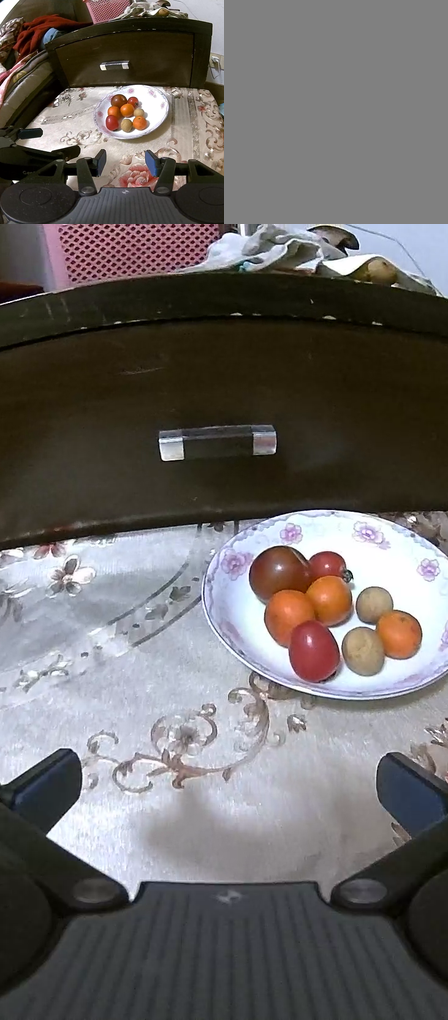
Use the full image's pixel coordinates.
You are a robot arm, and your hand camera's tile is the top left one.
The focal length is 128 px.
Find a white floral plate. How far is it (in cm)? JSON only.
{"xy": [156, 96], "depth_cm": 31.7}
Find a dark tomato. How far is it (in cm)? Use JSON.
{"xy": [118, 100], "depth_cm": 31.0}
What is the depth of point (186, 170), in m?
0.079
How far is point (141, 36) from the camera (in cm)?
27.7
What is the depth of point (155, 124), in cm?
26.1
